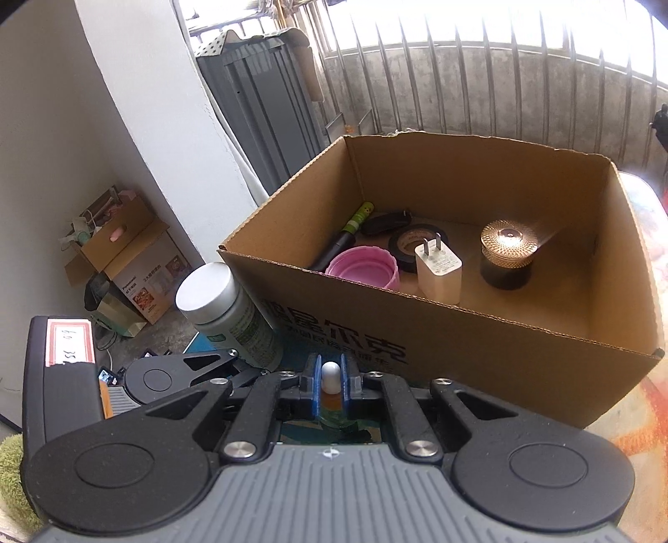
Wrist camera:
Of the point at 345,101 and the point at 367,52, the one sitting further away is the point at 345,101.
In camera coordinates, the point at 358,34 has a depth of 1322 millimetres.
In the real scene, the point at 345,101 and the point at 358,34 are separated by 486 millimetres, point to point.
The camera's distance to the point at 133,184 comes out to 902 millimetres.
